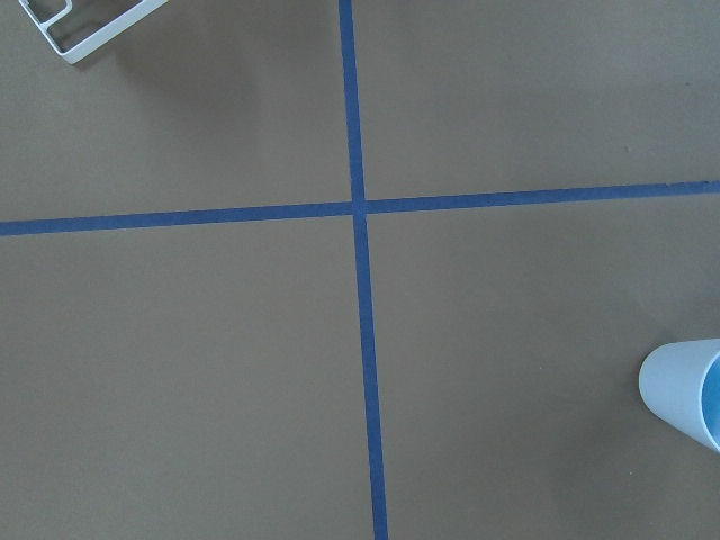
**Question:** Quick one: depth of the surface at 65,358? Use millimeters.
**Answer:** 374 millimeters, roughly.

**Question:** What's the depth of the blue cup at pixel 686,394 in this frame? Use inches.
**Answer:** About 12.7 inches.

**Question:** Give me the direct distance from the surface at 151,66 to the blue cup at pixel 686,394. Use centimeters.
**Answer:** About 42.7 centimeters apart.

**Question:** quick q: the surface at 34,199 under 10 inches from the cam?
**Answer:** No

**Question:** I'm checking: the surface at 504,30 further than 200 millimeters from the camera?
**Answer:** Yes

